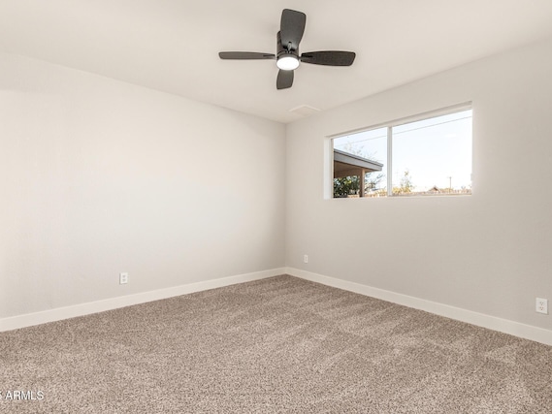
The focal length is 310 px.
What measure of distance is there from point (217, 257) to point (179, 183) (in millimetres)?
1102

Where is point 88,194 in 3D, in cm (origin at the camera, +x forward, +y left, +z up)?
(324, 190, 13)

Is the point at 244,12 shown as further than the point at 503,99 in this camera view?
No

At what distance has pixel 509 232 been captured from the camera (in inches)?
104

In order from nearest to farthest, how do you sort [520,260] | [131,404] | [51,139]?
[131,404] → [520,260] → [51,139]

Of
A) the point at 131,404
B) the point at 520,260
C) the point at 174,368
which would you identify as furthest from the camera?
the point at 520,260

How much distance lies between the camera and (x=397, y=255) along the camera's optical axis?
348 centimetres

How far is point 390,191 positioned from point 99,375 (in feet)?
10.6

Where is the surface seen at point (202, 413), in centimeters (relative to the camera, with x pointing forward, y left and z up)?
(163, 38, -107)

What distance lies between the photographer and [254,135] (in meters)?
4.64

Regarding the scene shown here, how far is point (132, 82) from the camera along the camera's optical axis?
137 inches

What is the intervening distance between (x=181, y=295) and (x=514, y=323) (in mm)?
3409

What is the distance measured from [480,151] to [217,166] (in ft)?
9.93

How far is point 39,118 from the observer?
2967mm

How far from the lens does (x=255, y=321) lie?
2.95m

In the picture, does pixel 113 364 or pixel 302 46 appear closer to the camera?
pixel 113 364

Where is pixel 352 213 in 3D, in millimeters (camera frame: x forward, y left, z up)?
(3983, -990, -87)

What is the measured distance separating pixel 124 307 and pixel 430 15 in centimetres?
385

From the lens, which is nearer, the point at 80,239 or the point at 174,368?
the point at 174,368

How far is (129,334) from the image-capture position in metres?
2.65

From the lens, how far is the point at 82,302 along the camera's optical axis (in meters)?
3.19

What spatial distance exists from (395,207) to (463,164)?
815mm

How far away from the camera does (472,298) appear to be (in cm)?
286
